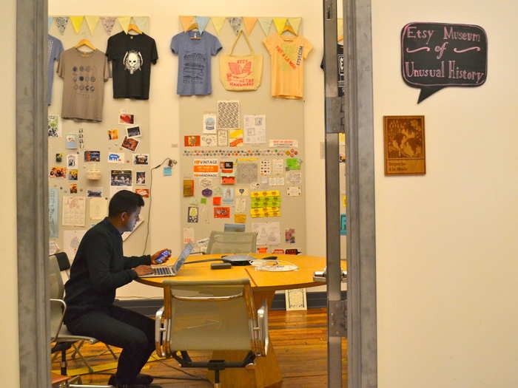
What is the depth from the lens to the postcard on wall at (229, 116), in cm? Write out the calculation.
Opposite edges: (228, 100), (228, 128)
Real size across the view ≈ 29.2 cm
Size in pixels = 128 − 100 = 28 px
Focal length ≈ 530 px
Distance from the camera = focal length × real size / size in pixels = 530 × 29.2 / 28 = 552.7 cm
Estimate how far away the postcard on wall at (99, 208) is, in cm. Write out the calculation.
Opposite edges: (98, 197), (98, 221)
Real size across the view ≈ 24.3 cm
Size in pixels = 221 − 197 = 24 px
Distance from the camera = focal length × real size / size in pixels = 530 × 24.3 / 24 = 536.6 cm
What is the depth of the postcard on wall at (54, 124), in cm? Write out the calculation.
Opposite edges: (54, 115), (54, 137)
Real size across the view ≈ 22.4 cm
Size in pixels = 137 − 115 = 22 px
Distance from the camera = focal length × real size / size in pixels = 530 × 22.4 / 22 = 539.6 cm
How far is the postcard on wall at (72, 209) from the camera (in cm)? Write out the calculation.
Opposite edges: (73, 195), (73, 226)
Real size across the view ≈ 31.6 cm
Size in pixels = 226 − 195 = 31 px
Distance from the camera = focal length × real size / size in pixels = 530 × 31.6 / 31 = 540.3 cm
